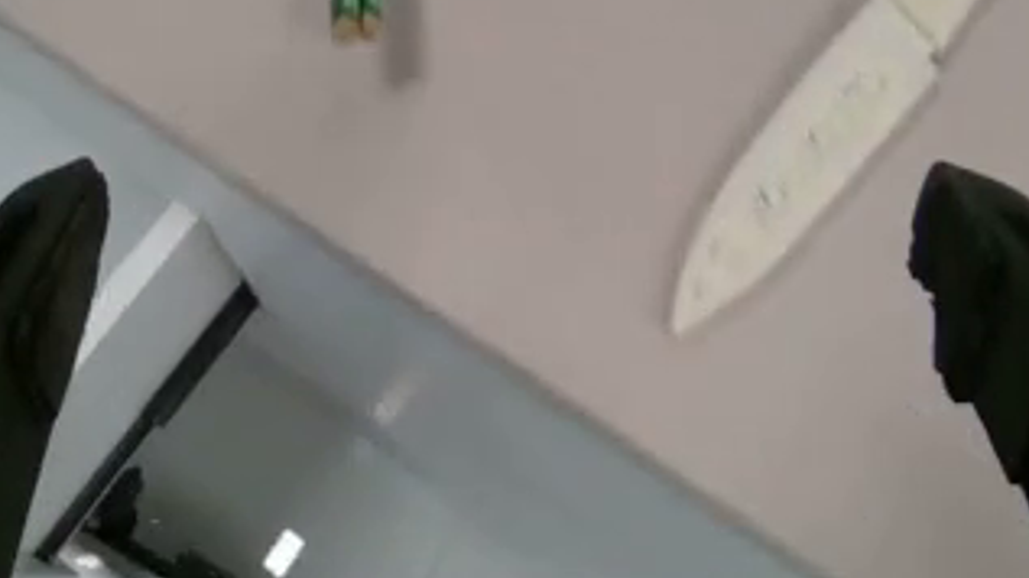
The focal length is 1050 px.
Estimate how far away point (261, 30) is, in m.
0.30
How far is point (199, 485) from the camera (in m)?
1.02
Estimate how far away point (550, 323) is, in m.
0.27
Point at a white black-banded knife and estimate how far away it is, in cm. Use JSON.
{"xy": [871, 79], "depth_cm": 28.0}
